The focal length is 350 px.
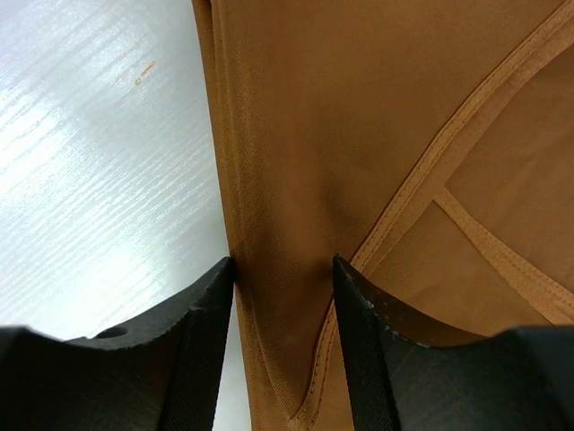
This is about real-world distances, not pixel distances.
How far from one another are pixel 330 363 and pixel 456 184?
0.106 meters

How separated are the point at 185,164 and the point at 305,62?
62 mm

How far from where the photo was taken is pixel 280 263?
148 mm

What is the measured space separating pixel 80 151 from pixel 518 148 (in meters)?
0.196

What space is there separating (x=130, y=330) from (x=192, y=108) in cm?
9.1

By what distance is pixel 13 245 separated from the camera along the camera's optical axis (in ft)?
0.433

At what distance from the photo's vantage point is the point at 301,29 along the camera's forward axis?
132 millimetres

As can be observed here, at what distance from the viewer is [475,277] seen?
0.597ft

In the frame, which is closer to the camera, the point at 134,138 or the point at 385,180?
the point at 134,138

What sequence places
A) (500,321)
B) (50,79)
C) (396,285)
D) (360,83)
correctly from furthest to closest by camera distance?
(500,321)
(396,285)
(360,83)
(50,79)

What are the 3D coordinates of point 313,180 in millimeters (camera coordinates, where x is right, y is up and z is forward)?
(12, 15, 147)

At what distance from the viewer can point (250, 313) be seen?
15.2cm

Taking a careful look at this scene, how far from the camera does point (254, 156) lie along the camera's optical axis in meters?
0.134

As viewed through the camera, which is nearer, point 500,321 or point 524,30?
point 524,30

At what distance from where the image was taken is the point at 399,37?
143mm

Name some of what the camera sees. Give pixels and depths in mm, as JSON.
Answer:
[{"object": "cloth", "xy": [359, 108], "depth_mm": 147}]

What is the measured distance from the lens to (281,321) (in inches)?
6.07

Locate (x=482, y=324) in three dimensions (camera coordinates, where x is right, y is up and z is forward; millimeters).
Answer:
(109, -59, 191)
